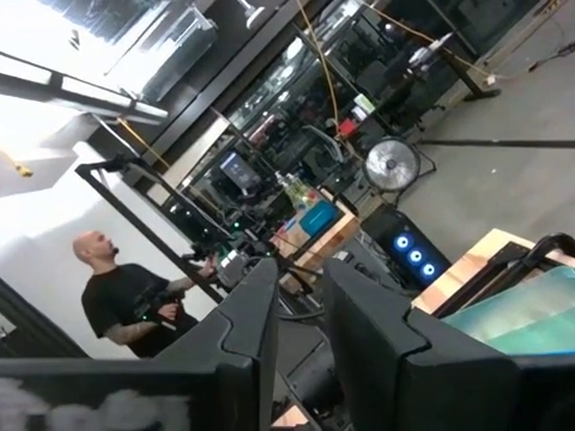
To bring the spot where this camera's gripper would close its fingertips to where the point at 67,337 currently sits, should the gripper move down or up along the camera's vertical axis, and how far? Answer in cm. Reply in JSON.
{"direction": "down", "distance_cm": 21.4}

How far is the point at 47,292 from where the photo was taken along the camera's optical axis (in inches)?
138.81

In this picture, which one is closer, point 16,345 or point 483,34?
point 16,345

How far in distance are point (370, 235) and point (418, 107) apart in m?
3.126

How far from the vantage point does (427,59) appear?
13.877 feet

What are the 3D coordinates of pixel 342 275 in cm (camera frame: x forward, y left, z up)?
(9.5, -1.3, -1.5)

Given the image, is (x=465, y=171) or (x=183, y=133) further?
(x=183, y=133)

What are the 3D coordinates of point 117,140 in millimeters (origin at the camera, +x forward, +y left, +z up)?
(4465, 1982, 876)

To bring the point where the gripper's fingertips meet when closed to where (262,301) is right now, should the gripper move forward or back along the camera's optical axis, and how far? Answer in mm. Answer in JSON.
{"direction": "back", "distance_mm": 31}

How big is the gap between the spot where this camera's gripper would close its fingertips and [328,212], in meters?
1.848

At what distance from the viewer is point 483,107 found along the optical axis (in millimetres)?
4083

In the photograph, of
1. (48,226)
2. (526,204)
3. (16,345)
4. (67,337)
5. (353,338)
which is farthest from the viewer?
(48,226)

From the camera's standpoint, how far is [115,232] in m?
3.738

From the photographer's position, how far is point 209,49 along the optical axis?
432.9 cm

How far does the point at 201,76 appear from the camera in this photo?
14.384ft

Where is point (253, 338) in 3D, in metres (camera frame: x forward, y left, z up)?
(0.065, 0.006, -0.020)

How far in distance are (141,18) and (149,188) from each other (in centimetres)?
173.3

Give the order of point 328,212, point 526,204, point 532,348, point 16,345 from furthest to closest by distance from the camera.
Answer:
point 16,345, point 526,204, point 328,212, point 532,348

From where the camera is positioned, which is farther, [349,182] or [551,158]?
[349,182]

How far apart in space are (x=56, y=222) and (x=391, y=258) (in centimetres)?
311.0

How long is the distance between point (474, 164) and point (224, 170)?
6.867 feet

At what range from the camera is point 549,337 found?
56.9 cm

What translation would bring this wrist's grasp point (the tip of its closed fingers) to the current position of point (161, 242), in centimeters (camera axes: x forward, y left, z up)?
(178.0, 62.6, -11.4)

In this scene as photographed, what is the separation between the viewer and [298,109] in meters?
4.558

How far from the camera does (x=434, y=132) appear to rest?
186.30 inches

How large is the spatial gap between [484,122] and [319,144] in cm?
173.1

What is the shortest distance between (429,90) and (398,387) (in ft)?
17.512
